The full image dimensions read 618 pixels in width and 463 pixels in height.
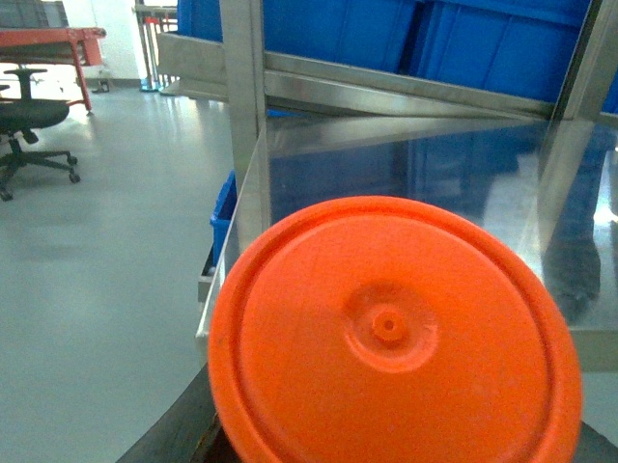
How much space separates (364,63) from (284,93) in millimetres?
208

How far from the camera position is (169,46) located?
27.25 inches

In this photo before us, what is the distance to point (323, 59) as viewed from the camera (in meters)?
0.800

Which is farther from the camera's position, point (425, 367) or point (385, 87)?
point (385, 87)

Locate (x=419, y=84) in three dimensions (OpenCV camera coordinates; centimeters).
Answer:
(20.6, -30.7, 75.8)

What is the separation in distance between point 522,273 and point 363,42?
83.4 cm

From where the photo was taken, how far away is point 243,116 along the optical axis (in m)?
0.713

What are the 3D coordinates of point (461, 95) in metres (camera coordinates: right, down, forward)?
(0.292, -0.289, 0.771)

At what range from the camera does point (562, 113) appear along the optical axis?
75.0cm

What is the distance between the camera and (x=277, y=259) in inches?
2.59

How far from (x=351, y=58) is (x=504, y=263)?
832 millimetres

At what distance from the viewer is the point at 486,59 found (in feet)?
2.511

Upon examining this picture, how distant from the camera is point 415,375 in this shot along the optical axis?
0.064 meters

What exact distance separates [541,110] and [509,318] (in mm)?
886

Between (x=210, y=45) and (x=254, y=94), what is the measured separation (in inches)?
4.68

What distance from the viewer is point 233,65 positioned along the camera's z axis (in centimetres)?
66.6

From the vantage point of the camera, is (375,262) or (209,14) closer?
(375,262)

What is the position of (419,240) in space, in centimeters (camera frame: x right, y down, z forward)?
(1.8, 0.0, 6.6)

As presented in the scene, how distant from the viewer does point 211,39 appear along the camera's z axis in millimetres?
740

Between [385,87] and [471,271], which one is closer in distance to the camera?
[471,271]
